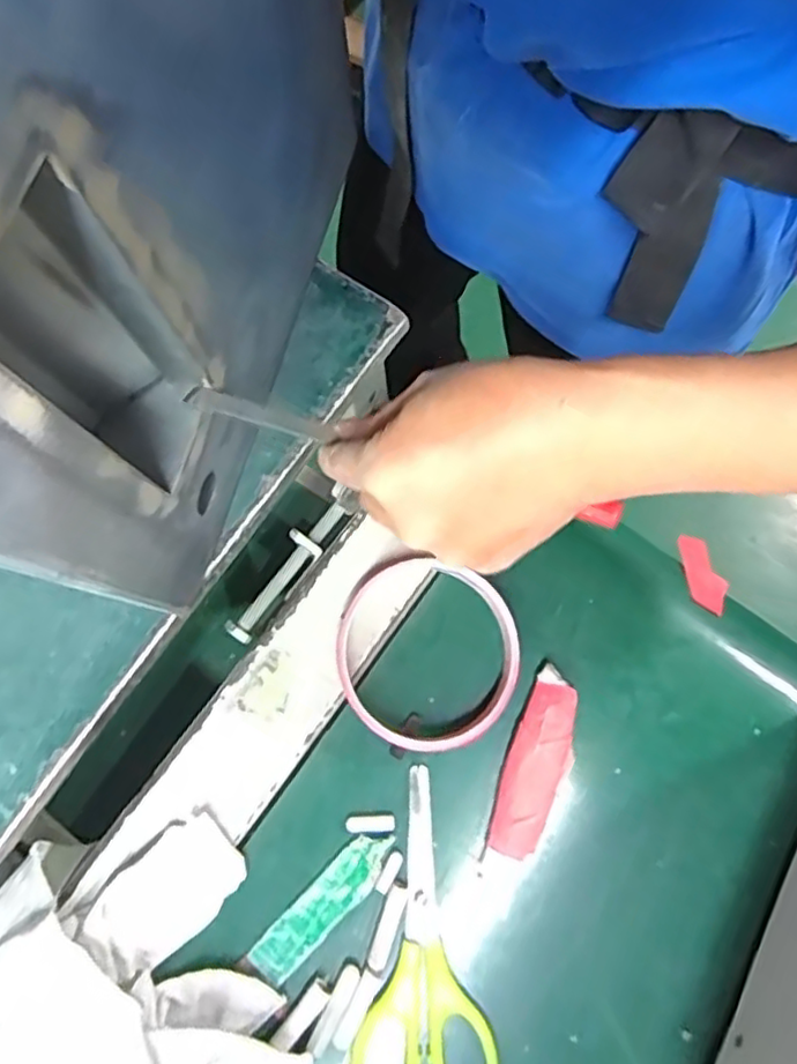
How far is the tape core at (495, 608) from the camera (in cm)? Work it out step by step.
Opposite edges: (424, 557), (424, 754)
Real size ≈ 9.3 cm
Size in the image = 754 - 557 = 197 px
Focal length ≈ 720 px
Depth = focal length * real size / size in the image = 720 * 9.3 / 197 = 34.0 cm
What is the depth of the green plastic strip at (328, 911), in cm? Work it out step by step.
Opposite edges: (391, 834), (259, 975)
Real size ≈ 8.5 cm
Size in the image = sqrt((391 - 259)^2 + (975 - 834)^2) = 193 px
Depth = focal length * real size / size in the image = 720 * 8.5 / 193 = 31.7 cm
